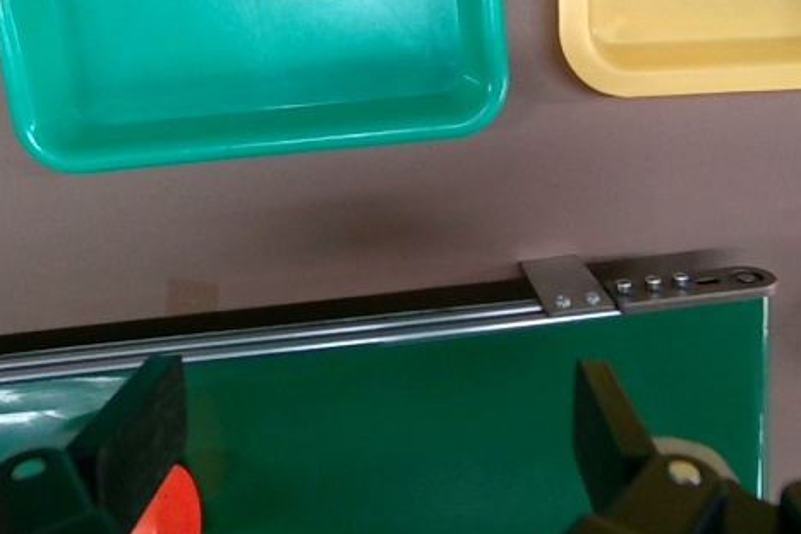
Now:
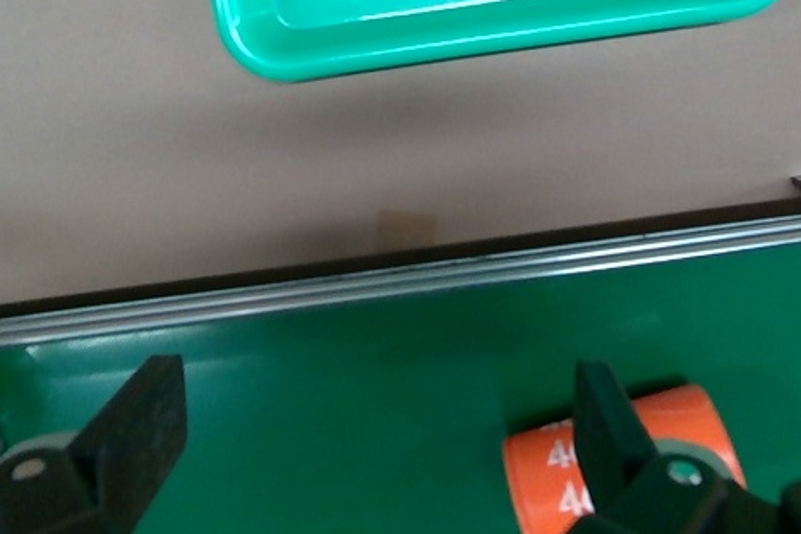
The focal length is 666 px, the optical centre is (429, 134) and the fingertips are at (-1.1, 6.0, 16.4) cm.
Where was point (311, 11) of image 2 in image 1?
[104, 110]
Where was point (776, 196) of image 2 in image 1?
[505, 277]
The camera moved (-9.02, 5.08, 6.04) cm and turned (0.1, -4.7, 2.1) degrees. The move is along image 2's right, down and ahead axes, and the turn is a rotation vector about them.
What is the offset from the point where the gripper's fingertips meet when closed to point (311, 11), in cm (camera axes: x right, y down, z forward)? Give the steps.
In image 1: (104, 110)
Lens distortion: small
Without the rotation = (104, 110) rotated by (-0.1, 4.7, -2.1) degrees = (169, 123)
Disparity in x = 169 - 311 = -142 px
Pixels from centre = 169 - 429 = -260 px
Depth = (focal length * move right - pixels from centre * move ahead) / disparity = (666 * (-9.02) - (-260) * 6.04) / (-142) = (-6007.32 - (-1570.4)) / (-142) = -4436.92 / (-142) = 31.2 cm
Right of the camera = (x - centre x) * depth / focal length = (311 - 429) * 31.2 / 666 = -5.5 cm
Down from the camera = (y - centre y) * depth / focal length = (11 - 134) * 31.2 / 666 = -5.8 cm
Offset = (right, down, depth) - fingertips = (-5.5, -5.8, 31.2) - (-1.1, 6.0, 16.4) = (-4.4, -11.8, 14.8) cm
Would closing now pinch that exact spot? no
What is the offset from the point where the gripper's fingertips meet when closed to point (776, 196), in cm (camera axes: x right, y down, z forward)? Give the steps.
In image 1: (505, 277)
Lens distortion: small
Without the rotation = (505, 277) rotated by (-0.1, 4.7, -2.1) degrees = (566, 276)
Disparity in x = 566 - 776 = -210 px
Pixels from centre = 566 - 429 = 137 px
Depth = (focal length * move right - pixels from centre * move ahead) / disparity = (666 * (-9.02) - 137 * 6.04) / (-210) = (-6007.32 - 827.48) / (-210) = -6834.8 / (-210) = 32.5 cm
Right of the camera = (x - centre x) * depth / focal length = (776 - 429) * 32.5 / 666 = 16.9 cm
Down from the camera = (y - centre y) * depth / focal length = (196 - 134) * 32.5 / 666 = 3.0 cm
Offset = (right, down, depth) - fingertips = (16.9, 3.0, 32.5) - (-1.1, 6.0, 16.4) = (18.0, -3.0, 16.1) cm
Would closing now pinch that exact spot? no
